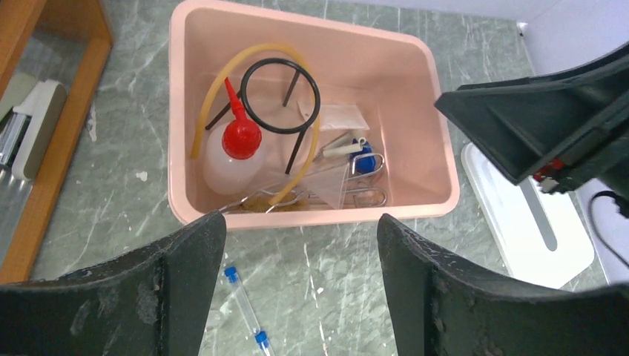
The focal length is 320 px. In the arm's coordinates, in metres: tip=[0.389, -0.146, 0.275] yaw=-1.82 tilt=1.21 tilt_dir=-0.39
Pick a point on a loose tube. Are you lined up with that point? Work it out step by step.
Loose tube: pixel (243, 304)
Spot straight below the gripper: (231, 254)
Gap right in the picture ~ 0.019 m
Gap up in the picture ~ -0.058 m
Picture right, in the arm's axes = (cos(yaw), sin(yaw)) = (cos(-1.82), sin(-1.82)) = (-0.247, -0.969)
Picture up, in the arm's axes = (-sin(yaw), cos(yaw)) = (0.969, -0.247)
Move = gap right * picture right + gap up * picture up = 0.019 * (-0.247, -0.969) + (-0.058) * (0.969, -0.247) = (-0.061, -0.004) m
New position = tip + move = (0.389, -0.146) + (-0.061, -0.004) = (0.328, -0.150) m
Length of the move = sqrt((-0.061)**2 + (-0.004)**2) = 0.061 m
Lined up (within 0.02 m)? 0.061 >= 0.02, so no
